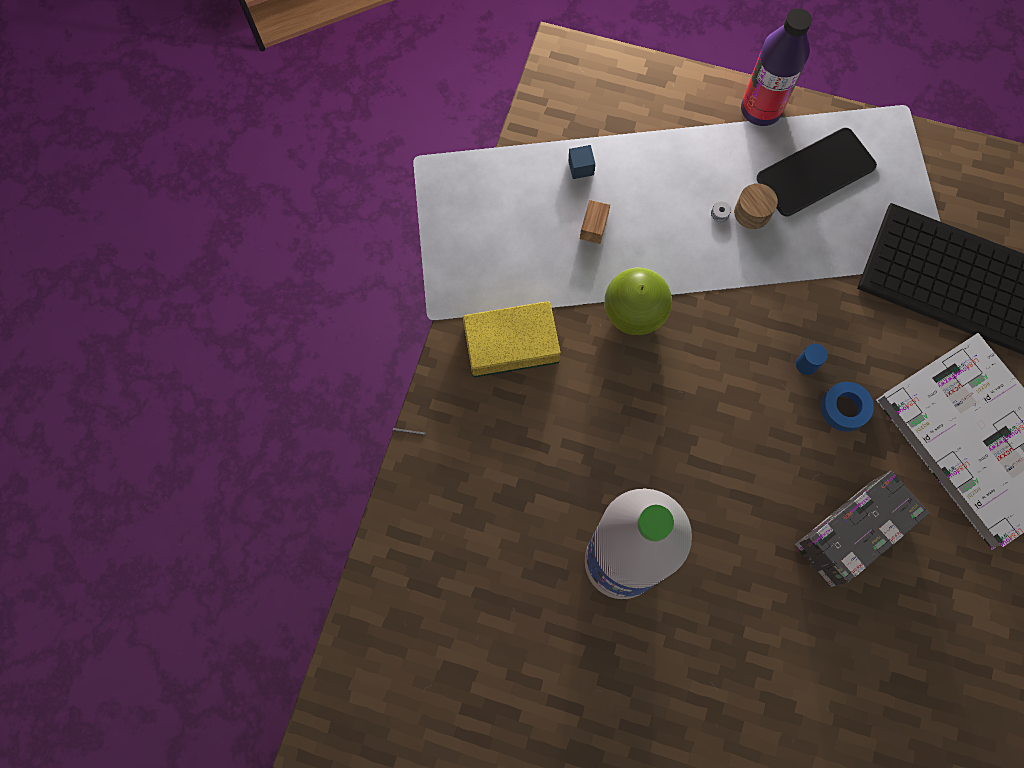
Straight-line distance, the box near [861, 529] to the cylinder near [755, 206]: 431 mm.
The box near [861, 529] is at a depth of 1043 mm.
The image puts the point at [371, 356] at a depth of 2041 mm.
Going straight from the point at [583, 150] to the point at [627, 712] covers 708 mm.
